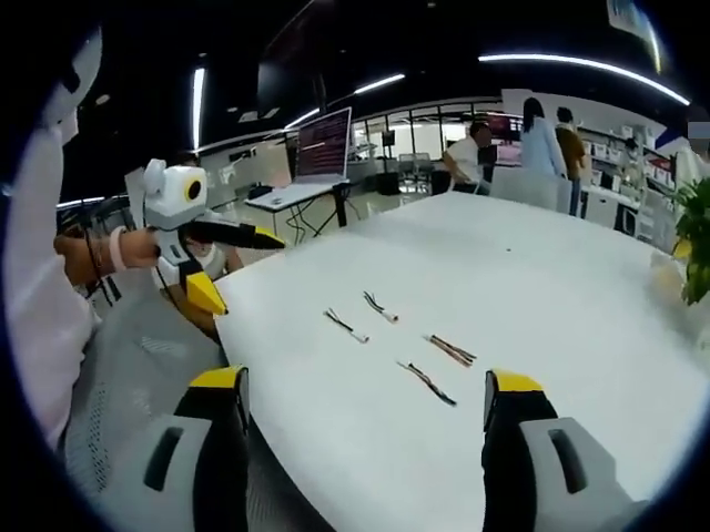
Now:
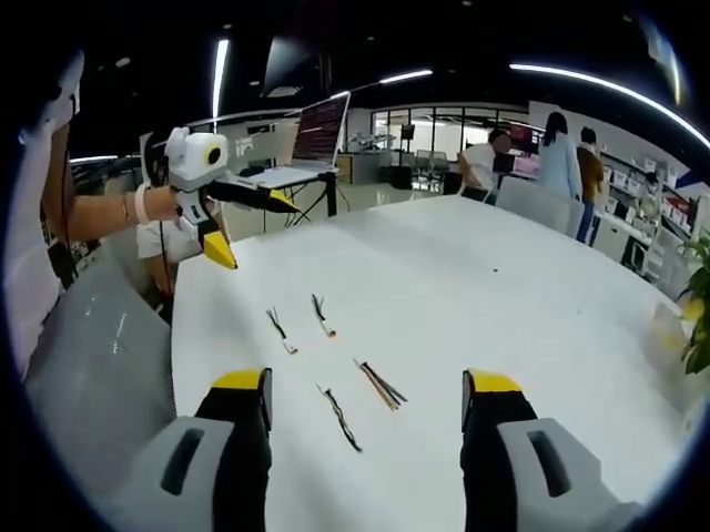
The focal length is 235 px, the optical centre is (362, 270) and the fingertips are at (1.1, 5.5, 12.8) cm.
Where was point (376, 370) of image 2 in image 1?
[443, 339]
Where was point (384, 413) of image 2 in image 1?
[462, 371]
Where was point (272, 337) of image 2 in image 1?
[339, 332]
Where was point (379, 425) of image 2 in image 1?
[462, 380]
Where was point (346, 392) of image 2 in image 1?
[425, 362]
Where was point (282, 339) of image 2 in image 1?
[350, 332]
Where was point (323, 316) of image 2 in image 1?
[380, 307]
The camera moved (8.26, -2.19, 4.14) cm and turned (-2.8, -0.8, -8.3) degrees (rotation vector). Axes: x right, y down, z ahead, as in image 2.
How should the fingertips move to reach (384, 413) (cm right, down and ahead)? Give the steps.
Match in image 1: (462, 371)
Lens distortion: too large to triangulate
Depth by eye ≈ 20.4 cm
Right of the camera ≈ 2.2 cm
Down from the camera ≈ 14.5 cm
Offset = (right, down, depth) − fingertips = (2.2, 14.5, 20.4) − (1.1, 5.5, 12.8) = (1.1, 9.0, 7.6) cm
If I closed now, would that point be between the fingertips? no
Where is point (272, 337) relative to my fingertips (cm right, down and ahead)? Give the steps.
Match in image 1: (339, 332)
Lens distortion: too large to triangulate
Depth by eye ≈ 29.5 cm
Right of the camera ≈ -12.2 cm
Down from the camera ≈ 9.2 cm
Offset = (right, down, depth) − fingertips = (-12.2, 9.2, 29.5) − (1.1, 5.5, 12.8) = (-13.3, 3.7, 16.7) cm
If I closed now, would that point be between the fingertips? no
